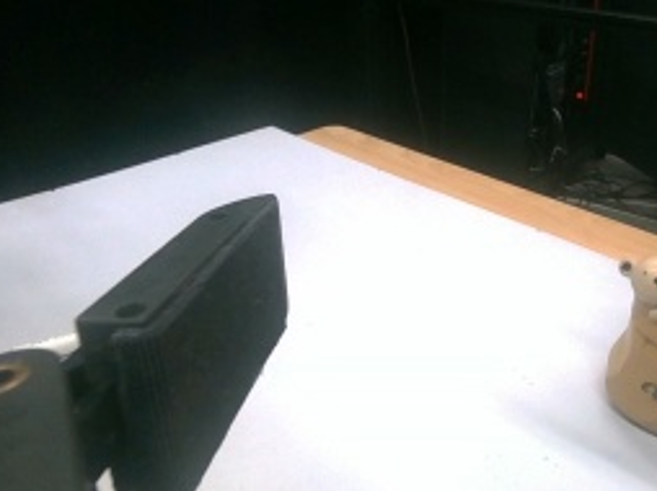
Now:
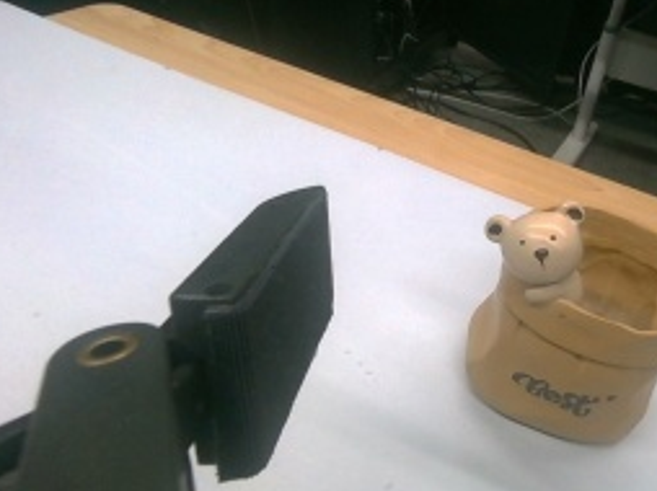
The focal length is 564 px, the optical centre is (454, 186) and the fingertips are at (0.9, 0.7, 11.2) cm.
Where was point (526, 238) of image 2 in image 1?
[647, 269]
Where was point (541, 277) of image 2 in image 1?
out of view
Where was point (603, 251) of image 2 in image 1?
out of view
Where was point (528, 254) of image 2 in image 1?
[649, 282]
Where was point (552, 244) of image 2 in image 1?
out of view
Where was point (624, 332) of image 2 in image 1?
out of view
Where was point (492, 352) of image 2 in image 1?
[625, 367]
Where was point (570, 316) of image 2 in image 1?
out of view
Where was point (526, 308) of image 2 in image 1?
[650, 326]
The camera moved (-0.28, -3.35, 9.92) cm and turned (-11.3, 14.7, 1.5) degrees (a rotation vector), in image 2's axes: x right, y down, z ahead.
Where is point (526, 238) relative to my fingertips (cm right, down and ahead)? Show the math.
In image 1: (647, 269)
Lens distortion: small
Without the rotation = (647, 269) rotated by (11.3, -14.7, -1.5) degrees = (495, 152)
Shift in y = 152 - 238 = -86 px
Pixels from centre = 152 - 186 = -34 px
Depth = (focal length * move down - pixels from centre * move ahead) / shift = (564 * (-3.35) - (-34) * 9.92) / (-86) = (-1889.4 - (-337.28)) / (-86) = -1552.12 / (-86) = 18.0 cm
Right of the camera = (x - centre x) * depth / focal length = (526 - 454) * 18.0 / 564 = 2.3 cm
Down from the camera = (y - centre y) * depth / focal length = (238 - 186) * 18.0 / 564 = 1.7 cm
From the fingertips = (right, down, depth) - fingertips = (2.3, 1.7, 18.0) - (0.9, 0.7, 11.2) = (1.4, 1.0, 6.8) cm
Is that point where the fingertips would close? no
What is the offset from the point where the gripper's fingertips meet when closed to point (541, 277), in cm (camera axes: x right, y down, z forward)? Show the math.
In image 1: out of view, so can't triangulate
Estimated depth: about 18.9 cm
Right of the camera = (x - centre x) * depth / focal length = (541 - 454) * 18.9 / 564 = 2.9 cm
Down from the camera = (y - centre y) * depth / focal length = (277 - 186) * 18.9 / 564 = 3.0 cm
From the fingertips = (right, down, depth) - fingertips = (2.9, 3.0, 18.9) - (0.9, 0.7, 11.2) = (2.0, 2.3, 7.7) cm
Is that point where the fingertips would close? no
